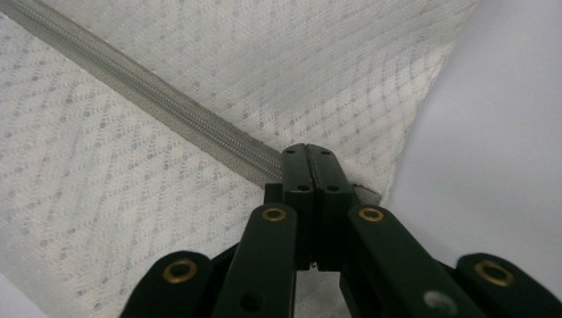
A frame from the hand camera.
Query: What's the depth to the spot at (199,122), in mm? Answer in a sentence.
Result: The distance from the camera to the spot at (199,122) is 129 mm.
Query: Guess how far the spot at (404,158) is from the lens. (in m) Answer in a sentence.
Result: Measured from the camera, the spot at (404,158) is 0.118 m away.
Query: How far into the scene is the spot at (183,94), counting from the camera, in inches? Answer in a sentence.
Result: Measured from the camera, the spot at (183,94) is 5.3 in away.
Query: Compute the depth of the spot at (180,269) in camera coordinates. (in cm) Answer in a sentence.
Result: From the lens, the spot at (180,269) is about 5.7 cm away.
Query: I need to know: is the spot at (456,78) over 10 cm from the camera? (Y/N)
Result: Y
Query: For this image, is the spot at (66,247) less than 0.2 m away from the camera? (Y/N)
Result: Y
